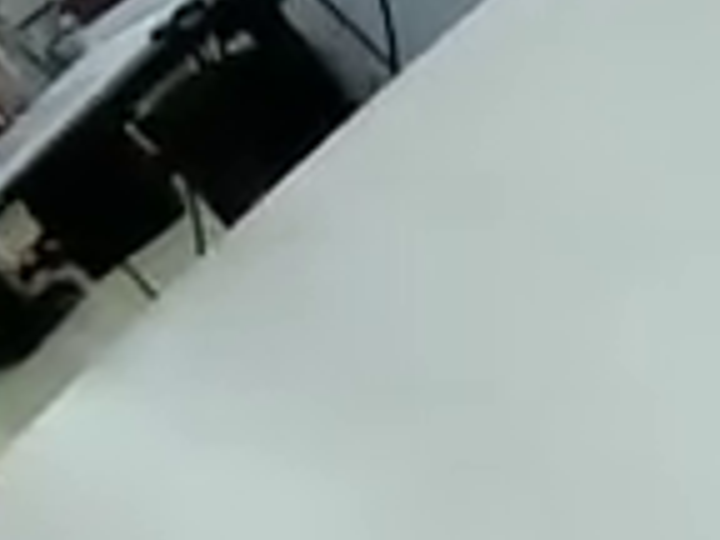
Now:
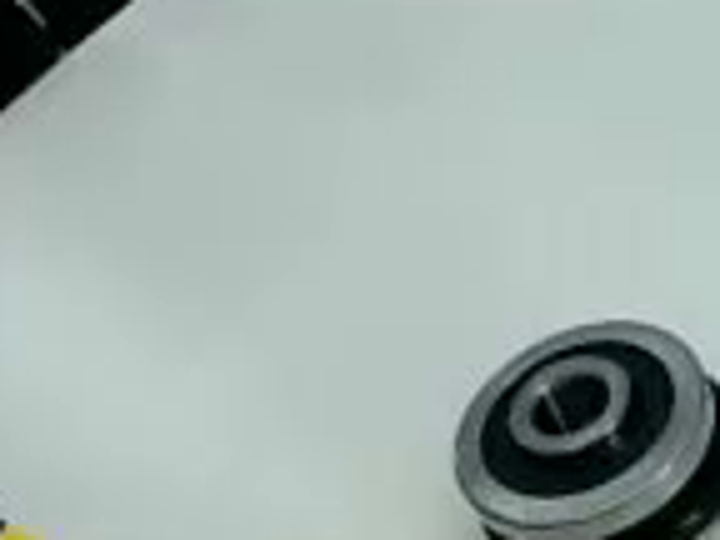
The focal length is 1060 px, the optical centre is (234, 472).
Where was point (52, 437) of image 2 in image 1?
out of view
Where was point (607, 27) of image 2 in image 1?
out of view
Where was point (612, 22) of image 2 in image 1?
out of view
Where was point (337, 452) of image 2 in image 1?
out of view
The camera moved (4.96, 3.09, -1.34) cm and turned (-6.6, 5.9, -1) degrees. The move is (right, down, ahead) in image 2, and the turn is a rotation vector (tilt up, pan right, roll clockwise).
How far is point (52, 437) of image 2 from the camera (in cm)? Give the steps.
Same point in image 1: out of view, so can't triangulate
Depth by eye ≈ 28.2 cm
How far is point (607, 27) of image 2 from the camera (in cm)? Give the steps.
Same point in image 1: out of view, so can't triangulate
Depth by eye ≈ 26.7 cm
